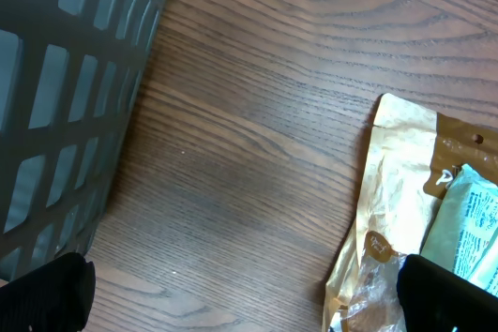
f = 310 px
> Would lining up on the teal packet mean heading right? Write 1 for yes and 0 for no.
1
> Does the TCP fall short of the teal packet after 20cm along its heading? Write 1 for yes and 0 for no.
0
